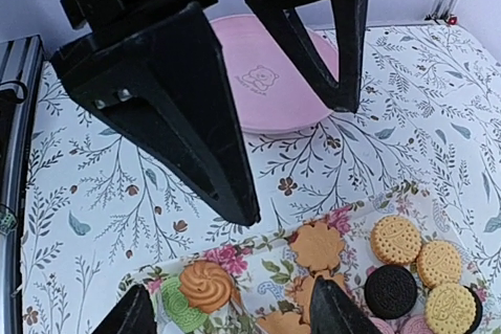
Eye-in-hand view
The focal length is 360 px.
Q: gripper left or right of the tan flower-shaped cookie at x=318, y=244?
A: left
Q: On the screen, which way vertically is the pink plate at x=276, y=102 from the swirl cookie at x=207, y=286? Up or down?
A: up
Q: On the screen, to get to the pink plate at x=276, y=102, which vertical direction does the flowered tray at x=262, y=265 need to take?
A: up
Q: To reach the pink plate at x=276, y=102 in this image, which way should the tan flower-shaped cookie at x=318, y=244 go vertically?
A: up
Q: Given that the swirl cookie at x=207, y=286 won't move, must the tan flower-shaped cookie at x=318, y=244 go left or right to reach it?
A: left
